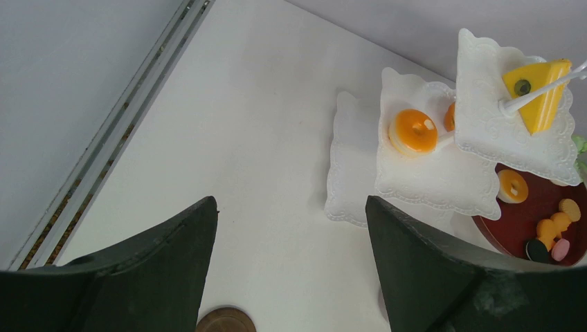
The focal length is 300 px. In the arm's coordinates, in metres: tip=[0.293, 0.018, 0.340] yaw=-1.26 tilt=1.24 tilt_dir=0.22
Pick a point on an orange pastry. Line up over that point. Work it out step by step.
Orange pastry: pixel (412, 131)
Spot straight below the gripper: (241, 250)
Offset right in the image: about 0.205 m
Offset up in the image: about 0.143 m
Image right, in the arm's axes = (cos(yaw), sin(yaw)) = (cos(-1.26), sin(-1.26)) = (0.306, -0.952)
Image up, in the arm's axes = (-sin(yaw), cos(yaw)) = (0.952, 0.306)
Move = offset right * image right + offset up * image up = 0.205 * (0.306, -0.952) + 0.143 * (0.952, 0.306) = (0.199, -0.151) m
New position = tip + move = (0.293, 0.018) + (0.199, -0.151) = (0.492, -0.133) m
Distance to move = sqrt(0.199^2 + (-0.151)^2) = 0.250 m
Lined up already (within 0.02 m)? 0.250 >= 0.02, so no
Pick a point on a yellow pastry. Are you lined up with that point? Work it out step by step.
Yellow pastry: pixel (527, 79)
Spot straight below the gripper: (241, 250)
Offset right in the image: about 0.266 m
Offset up in the image: about 0.156 m
Image right, in the arm's axes = (cos(yaw), sin(yaw)) = (cos(-1.26), sin(-1.26)) = (0.306, -0.952)
Image up, in the arm's axes = (-sin(yaw), cos(yaw)) = (0.952, 0.306)
Move = offset right * image right + offset up * image up = 0.266 * (0.306, -0.952) + 0.156 * (0.952, 0.306) = (0.230, -0.205) m
New position = tip + move = (0.293, 0.018) + (0.230, -0.205) = (0.523, -0.187) m
Distance to move = sqrt(0.230^2 + (-0.205)^2) = 0.308 m
Lined up (within 0.02 m)? 0.308 >= 0.02, so no
